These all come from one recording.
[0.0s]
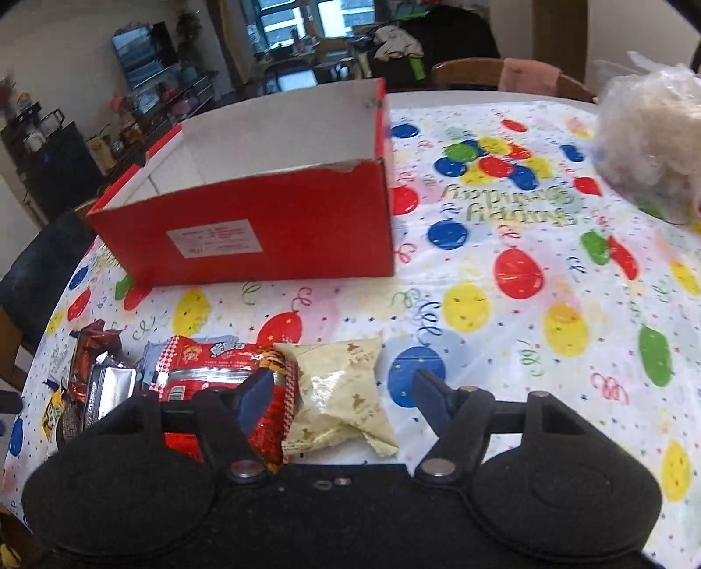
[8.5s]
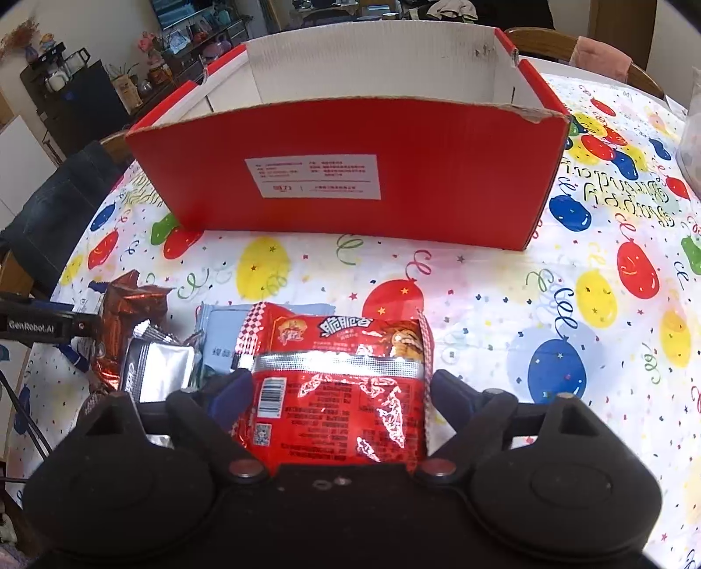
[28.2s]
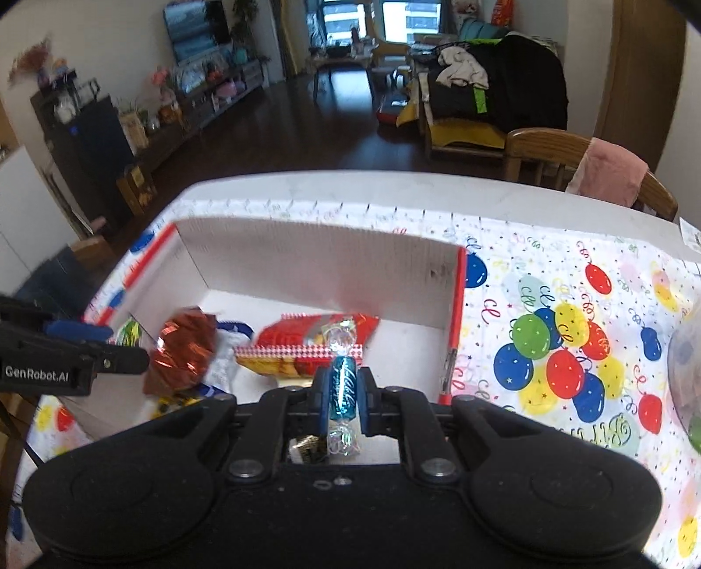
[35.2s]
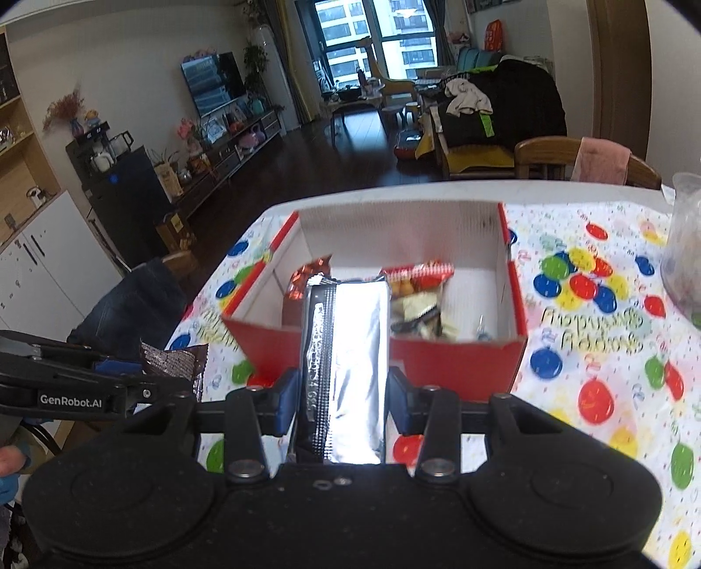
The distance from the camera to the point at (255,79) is 361.6 cm.
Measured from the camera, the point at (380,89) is 324.9 cm away.
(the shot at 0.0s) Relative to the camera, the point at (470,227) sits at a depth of 28.2 cm.
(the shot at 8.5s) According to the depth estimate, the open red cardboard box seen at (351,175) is 17.8 cm from the camera.
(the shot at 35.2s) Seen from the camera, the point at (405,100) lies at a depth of 372.1 cm.
